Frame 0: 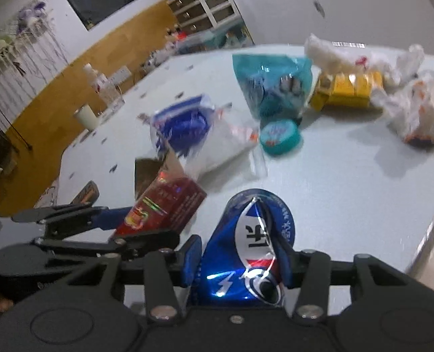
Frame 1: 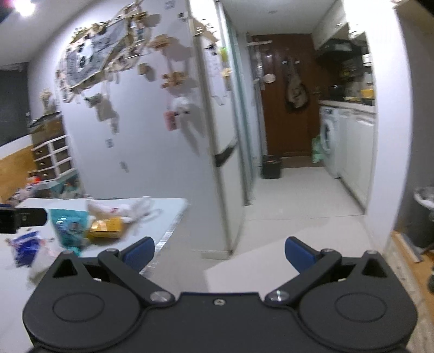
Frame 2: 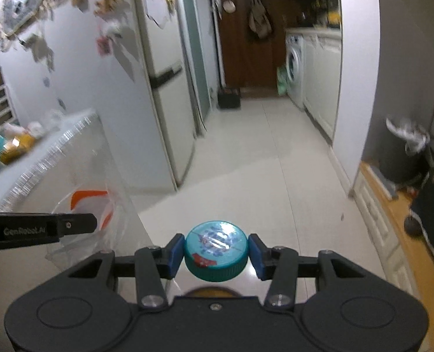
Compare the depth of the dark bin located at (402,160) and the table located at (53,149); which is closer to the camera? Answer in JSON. {"value": "table"}
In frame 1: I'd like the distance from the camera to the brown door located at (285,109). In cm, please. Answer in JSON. {"value_cm": 268.1}
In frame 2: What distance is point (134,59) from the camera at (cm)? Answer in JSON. {"value_cm": 85.5}
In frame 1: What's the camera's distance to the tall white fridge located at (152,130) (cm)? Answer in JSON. {"value_cm": 104.2}
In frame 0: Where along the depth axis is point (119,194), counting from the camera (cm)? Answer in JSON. {"value_cm": 42.5}
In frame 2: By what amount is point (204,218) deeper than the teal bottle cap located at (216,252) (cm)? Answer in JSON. {"value_cm": 101.7}
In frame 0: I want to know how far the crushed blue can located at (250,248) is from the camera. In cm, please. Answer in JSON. {"value_cm": 11.0}
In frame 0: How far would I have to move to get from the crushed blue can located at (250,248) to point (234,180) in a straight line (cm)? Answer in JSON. {"value_cm": 18.8}
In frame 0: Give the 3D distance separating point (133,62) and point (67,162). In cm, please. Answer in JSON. {"value_cm": 101.6}
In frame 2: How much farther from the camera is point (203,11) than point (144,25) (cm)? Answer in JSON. {"value_cm": 124.5}
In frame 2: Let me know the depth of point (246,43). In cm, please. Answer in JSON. {"value_cm": 246.0}
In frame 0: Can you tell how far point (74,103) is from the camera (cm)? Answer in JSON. {"value_cm": 143.8}
